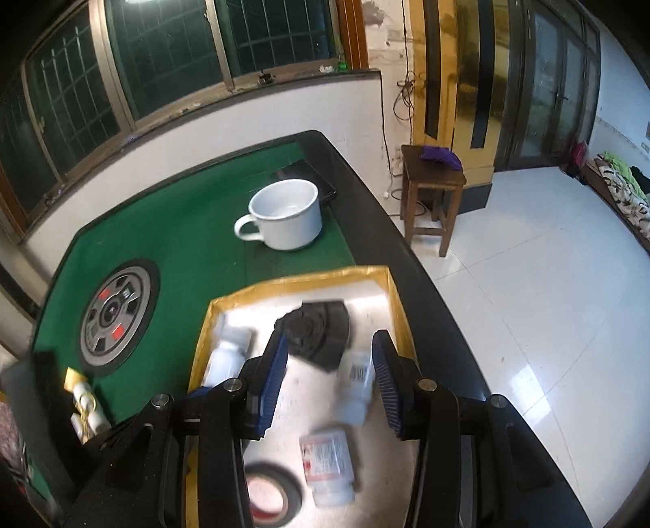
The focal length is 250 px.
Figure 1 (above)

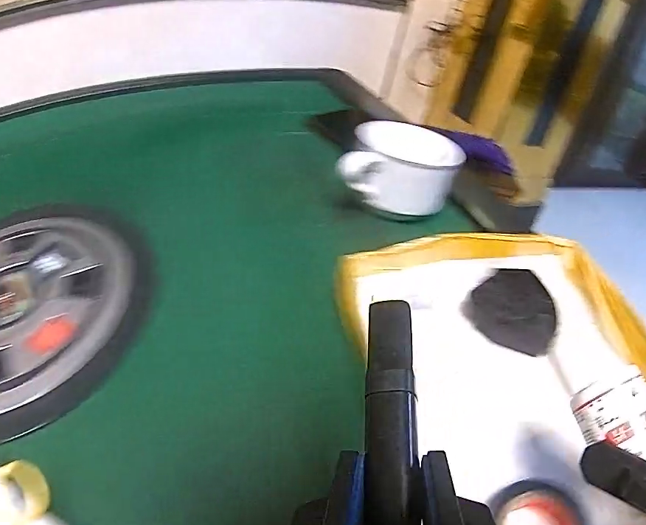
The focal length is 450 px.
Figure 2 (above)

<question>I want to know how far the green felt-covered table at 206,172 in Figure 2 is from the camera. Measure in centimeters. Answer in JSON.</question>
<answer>{"answer_cm": 41.7}</answer>
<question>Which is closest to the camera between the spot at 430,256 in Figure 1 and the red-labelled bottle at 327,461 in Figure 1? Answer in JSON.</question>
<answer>{"answer": "red-labelled bottle at 327,461 in Figure 1"}</answer>
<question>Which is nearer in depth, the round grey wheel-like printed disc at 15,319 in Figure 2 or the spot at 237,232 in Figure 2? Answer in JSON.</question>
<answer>{"answer": "round grey wheel-like printed disc at 15,319 in Figure 2"}</answer>
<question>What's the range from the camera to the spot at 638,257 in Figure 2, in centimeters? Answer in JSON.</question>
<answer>{"answer_cm": 203.7}</answer>
